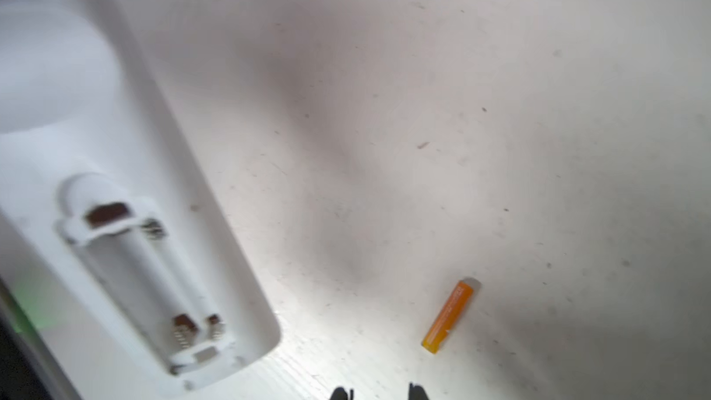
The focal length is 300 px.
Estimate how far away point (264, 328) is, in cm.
11.8
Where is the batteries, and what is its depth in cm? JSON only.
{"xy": [451, 316], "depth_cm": 17.9}
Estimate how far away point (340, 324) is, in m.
0.191
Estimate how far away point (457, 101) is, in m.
0.205
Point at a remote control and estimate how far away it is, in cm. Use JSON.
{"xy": [95, 228], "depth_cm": 8.6}
